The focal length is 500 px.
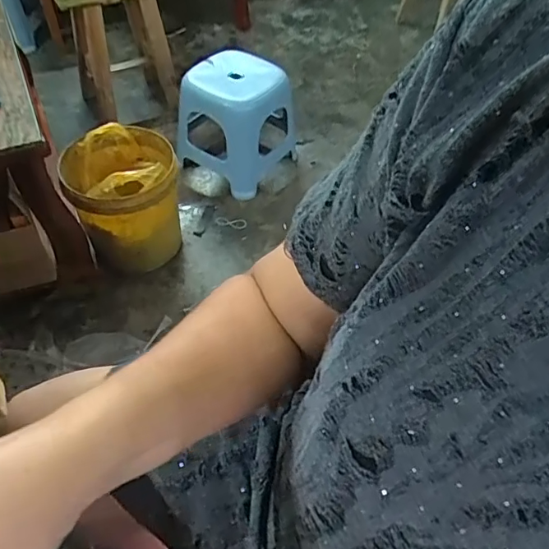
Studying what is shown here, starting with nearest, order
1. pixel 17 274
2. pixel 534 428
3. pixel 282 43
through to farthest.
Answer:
pixel 534 428 < pixel 17 274 < pixel 282 43

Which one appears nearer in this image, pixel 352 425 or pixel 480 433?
pixel 480 433

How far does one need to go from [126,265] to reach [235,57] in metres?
0.708

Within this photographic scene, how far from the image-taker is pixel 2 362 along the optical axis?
3.768 ft

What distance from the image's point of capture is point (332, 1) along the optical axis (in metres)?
2.393

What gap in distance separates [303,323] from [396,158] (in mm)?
148

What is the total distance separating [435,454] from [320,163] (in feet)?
4.938

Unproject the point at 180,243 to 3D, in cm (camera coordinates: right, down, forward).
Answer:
(-25.6, -8.4, 136.2)

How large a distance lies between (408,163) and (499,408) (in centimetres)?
11.4

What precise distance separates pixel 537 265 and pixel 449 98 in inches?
3.29

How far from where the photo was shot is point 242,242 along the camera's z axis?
1.428m

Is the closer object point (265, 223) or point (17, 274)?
point (17, 274)

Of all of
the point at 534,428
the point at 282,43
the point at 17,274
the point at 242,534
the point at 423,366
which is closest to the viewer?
the point at 534,428

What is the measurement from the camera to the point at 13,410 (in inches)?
21.34

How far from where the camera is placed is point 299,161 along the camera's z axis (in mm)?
1629

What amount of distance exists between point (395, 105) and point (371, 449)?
17.6 centimetres

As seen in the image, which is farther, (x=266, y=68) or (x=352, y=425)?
(x=266, y=68)

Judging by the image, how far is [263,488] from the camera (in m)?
0.431

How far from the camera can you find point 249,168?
59.57 inches

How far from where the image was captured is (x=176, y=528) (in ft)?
1.765

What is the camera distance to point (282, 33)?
2.197 metres

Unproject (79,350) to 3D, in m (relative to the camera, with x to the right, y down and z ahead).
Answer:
(-0.451, 0.176, 1.157)

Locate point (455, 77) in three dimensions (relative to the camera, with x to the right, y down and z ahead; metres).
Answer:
(0.080, -0.087, 0.221)
